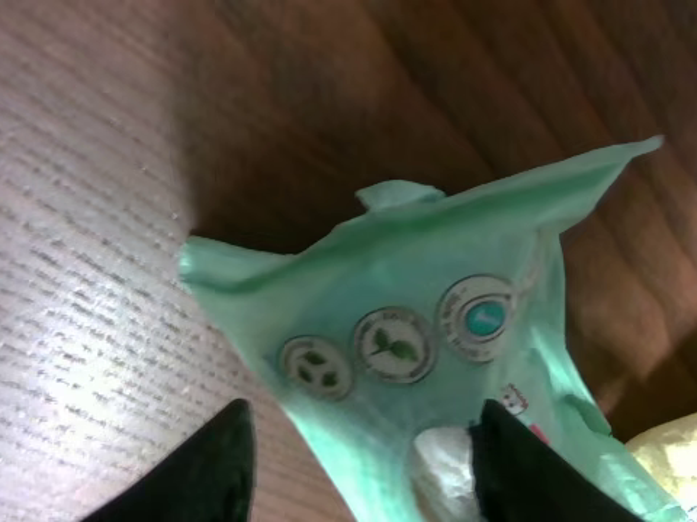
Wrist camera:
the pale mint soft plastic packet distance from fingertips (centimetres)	3
